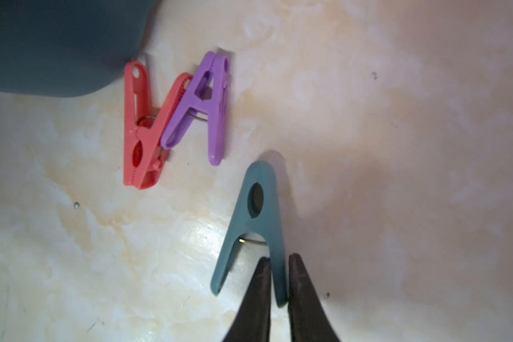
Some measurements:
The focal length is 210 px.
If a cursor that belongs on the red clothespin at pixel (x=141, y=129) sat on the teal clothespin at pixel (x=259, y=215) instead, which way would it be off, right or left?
right
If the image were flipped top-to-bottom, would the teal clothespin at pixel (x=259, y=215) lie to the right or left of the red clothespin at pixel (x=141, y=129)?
right
